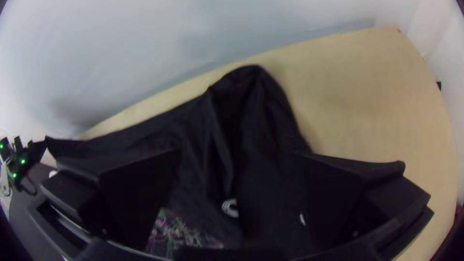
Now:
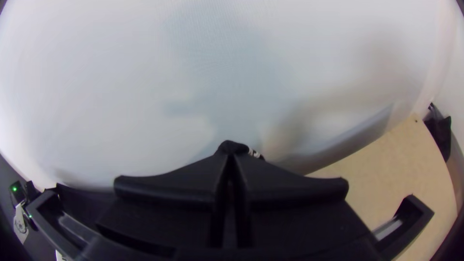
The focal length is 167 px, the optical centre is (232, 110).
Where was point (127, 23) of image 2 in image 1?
out of view
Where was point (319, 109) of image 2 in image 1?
out of view
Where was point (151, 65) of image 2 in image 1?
out of view
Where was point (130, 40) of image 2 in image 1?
out of view
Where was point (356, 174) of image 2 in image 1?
[334, 55]
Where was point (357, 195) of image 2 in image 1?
[337, 75]
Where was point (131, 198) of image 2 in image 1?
on the gripper
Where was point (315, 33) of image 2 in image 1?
out of view
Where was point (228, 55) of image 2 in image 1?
out of view
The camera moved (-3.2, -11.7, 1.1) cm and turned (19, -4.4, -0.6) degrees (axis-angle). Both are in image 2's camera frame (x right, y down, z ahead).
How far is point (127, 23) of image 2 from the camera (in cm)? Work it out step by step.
Match in image 1: out of view, so can't triangulate
Depth ≈ 10.2 cm
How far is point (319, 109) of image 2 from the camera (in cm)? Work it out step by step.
Match in image 1: out of view, so can't triangulate
Depth ≈ 21.3 cm
